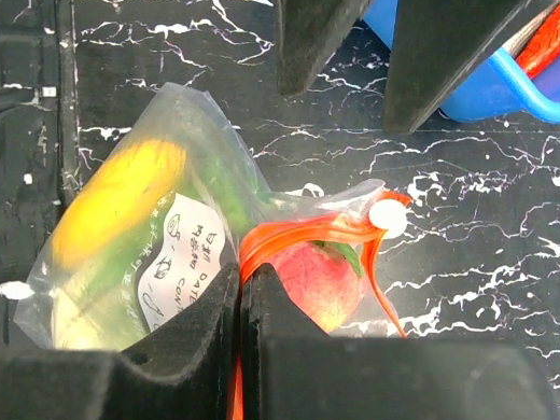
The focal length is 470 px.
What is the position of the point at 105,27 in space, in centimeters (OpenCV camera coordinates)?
(-15.3, -15.9, 40.4)

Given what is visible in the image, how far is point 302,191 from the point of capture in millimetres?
439

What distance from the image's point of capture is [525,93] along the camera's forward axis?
1.218 feet

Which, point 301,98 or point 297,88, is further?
point 301,98

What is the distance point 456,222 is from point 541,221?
0.368 feet

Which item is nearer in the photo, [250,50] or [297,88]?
[297,88]

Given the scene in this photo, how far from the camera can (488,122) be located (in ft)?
1.695

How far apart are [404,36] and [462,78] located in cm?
3.2

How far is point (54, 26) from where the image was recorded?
1.292 feet

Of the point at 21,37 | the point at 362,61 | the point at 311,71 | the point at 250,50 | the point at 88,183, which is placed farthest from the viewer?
the point at 362,61

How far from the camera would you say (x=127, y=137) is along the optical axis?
1.254ft

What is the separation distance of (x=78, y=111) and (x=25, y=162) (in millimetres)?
59

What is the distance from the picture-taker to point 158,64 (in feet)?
1.360

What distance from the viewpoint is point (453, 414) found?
1.21 inches

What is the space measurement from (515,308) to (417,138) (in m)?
0.208

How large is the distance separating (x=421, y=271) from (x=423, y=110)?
29.9 centimetres

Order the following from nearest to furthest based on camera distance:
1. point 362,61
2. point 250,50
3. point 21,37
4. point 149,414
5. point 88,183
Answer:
point 149,414
point 88,183
point 21,37
point 250,50
point 362,61

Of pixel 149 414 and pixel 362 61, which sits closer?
pixel 149 414

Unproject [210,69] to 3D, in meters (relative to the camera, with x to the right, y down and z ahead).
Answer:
(-0.064, -0.129, 0.428)

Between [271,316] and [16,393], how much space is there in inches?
2.66

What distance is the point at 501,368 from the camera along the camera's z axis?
3.3cm

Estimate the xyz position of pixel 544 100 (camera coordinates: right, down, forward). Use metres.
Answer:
(0.210, -0.087, 0.375)

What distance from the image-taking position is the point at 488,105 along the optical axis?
1.422 feet
